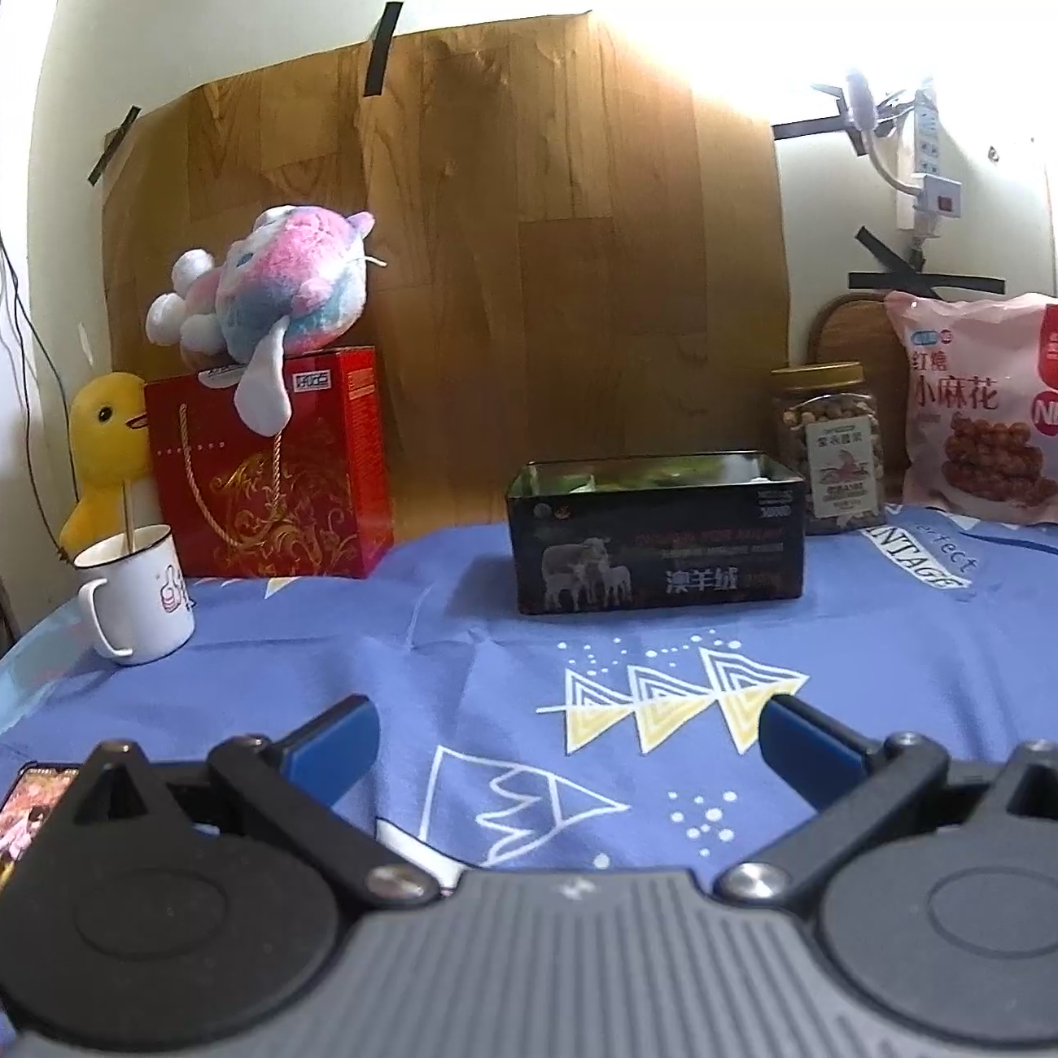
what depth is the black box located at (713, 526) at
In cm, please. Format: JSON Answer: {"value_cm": 38.8}
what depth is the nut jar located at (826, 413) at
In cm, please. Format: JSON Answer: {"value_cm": 49.8}
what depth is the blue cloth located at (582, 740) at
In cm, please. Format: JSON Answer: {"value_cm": 28.5}
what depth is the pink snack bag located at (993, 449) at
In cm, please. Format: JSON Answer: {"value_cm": 46.7}
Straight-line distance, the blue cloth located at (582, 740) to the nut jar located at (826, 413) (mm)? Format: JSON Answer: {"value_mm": 375}
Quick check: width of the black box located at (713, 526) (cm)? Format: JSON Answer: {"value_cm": 19.5}
